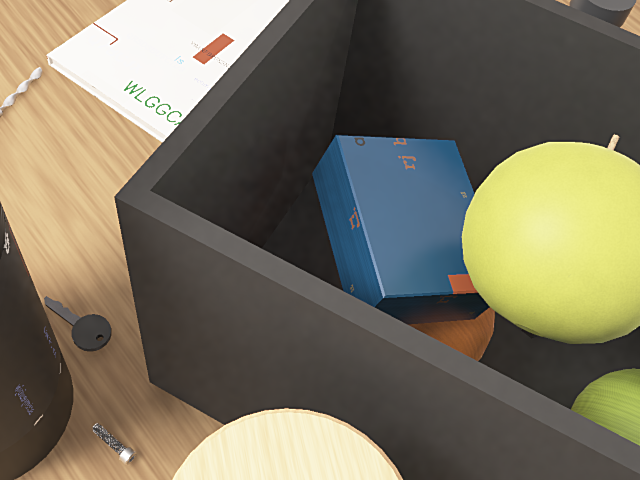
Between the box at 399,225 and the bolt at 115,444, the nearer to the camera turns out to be the box.
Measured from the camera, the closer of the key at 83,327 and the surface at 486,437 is the surface at 486,437.
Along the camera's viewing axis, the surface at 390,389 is 0.275 m out.
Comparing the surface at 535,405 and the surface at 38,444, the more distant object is the surface at 38,444.
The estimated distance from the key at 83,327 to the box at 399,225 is 0.195 m.
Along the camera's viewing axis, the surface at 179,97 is 0.510 m out.
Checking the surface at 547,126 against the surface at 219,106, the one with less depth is the surface at 219,106.
